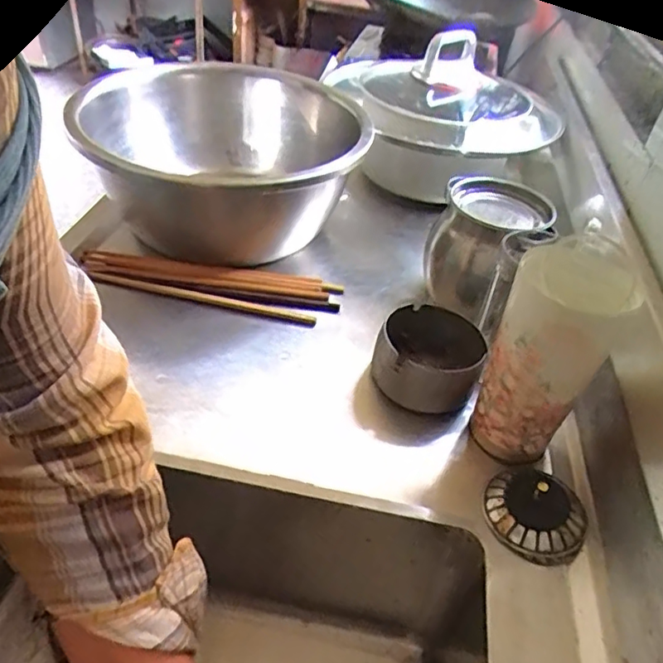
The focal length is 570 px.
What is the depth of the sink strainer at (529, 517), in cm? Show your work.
Edge pixels: (485, 517), (587, 517)
Physical size ≈ 7.8 cm
Size in the image = 587 − 485 = 102 px
Distance from the camera = focal length × physical size / size in the image = 570 × 7.8 / 102 = 43.6 cm
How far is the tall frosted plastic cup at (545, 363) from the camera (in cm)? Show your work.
Edge pixels: (608, 238), (478, 444)
Physical size ≈ 19.2 cm
Size in the image = √((608 − 478)² + (444 − 238)²) = 244 px
Distance from the camera = focal length × physical size / size in the image = 570 × 19.2 / 244 = 44.9 cm
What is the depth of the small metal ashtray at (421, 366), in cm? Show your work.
Edge pixels: (371, 357), (485, 357)
Physical size ≈ 10.6 cm
Size in the image = 485 − 371 = 114 px
Distance from the camera = focal length × physical size / size in the image = 570 × 10.6 / 114 = 53.0 cm
